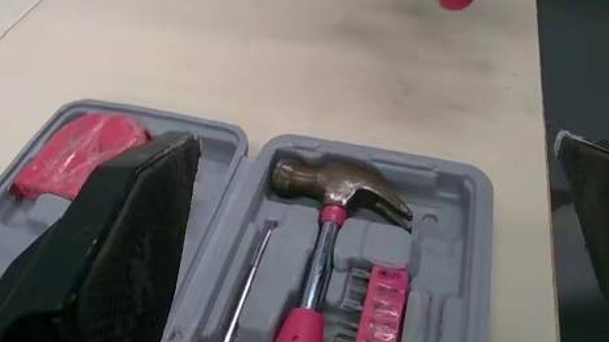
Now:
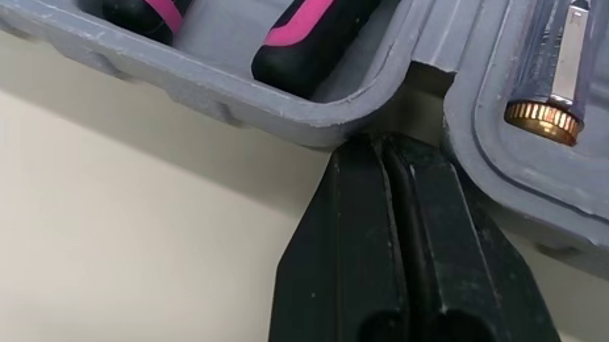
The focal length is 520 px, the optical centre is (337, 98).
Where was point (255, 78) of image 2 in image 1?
out of view
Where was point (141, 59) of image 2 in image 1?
out of view
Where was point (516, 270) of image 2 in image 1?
on the gripper
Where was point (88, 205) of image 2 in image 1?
out of view
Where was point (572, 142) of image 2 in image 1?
out of view
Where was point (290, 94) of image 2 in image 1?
out of view
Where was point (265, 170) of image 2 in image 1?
out of view
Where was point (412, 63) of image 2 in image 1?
out of view
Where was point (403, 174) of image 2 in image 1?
on the gripper
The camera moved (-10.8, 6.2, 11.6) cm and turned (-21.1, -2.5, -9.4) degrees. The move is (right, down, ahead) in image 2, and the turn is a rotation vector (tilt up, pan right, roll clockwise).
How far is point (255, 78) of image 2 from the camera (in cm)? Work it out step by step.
Same point in image 1: out of view, so can't triangulate
Depth ≈ 8.8 cm
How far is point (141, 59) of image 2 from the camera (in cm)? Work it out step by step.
Same point in image 1: out of view, so can't triangulate
Depth ≈ 8.5 cm
